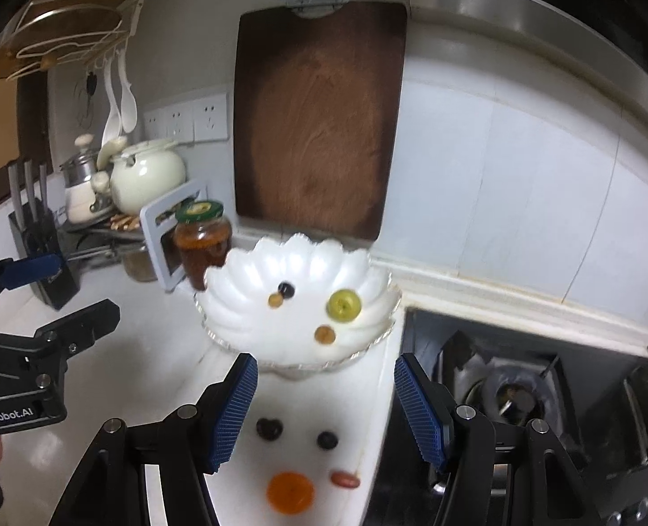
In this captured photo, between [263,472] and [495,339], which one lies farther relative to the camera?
[495,339]

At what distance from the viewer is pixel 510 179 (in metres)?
0.344

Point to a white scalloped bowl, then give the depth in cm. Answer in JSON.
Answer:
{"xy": [233, 298], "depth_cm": 41.4}

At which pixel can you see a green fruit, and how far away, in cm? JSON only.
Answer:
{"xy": [344, 305], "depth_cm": 38.1}

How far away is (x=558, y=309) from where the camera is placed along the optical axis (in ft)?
1.285

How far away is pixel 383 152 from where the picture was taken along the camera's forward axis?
0.367 meters

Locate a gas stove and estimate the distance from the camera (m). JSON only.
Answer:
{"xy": [523, 400], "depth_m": 0.226}

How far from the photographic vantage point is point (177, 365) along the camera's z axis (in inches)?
12.61

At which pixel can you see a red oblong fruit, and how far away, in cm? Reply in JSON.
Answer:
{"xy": [345, 479], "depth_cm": 20.3}

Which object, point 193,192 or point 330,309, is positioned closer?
point 330,309

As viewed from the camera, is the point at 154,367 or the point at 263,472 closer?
the point at 263,472

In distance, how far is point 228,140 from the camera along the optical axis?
0.460 meters

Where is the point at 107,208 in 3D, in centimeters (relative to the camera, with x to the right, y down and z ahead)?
(-45.9, -12.6, 44.5)

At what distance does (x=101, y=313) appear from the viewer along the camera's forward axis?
0.344ft

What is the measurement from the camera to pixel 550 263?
37.6 cm

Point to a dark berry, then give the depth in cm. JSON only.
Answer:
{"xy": [285, 290], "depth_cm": 42.9}

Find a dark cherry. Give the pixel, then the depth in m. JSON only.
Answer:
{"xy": [270, 428], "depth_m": 0.243}

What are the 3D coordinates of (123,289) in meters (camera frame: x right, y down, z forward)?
(-0.408, 0.046, 0.450)

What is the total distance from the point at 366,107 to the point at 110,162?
46.3 cm

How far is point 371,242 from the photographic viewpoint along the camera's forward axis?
0.481 m

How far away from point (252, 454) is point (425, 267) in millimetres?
402

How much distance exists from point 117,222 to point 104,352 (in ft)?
0.804

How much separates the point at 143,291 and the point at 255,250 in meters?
0.244
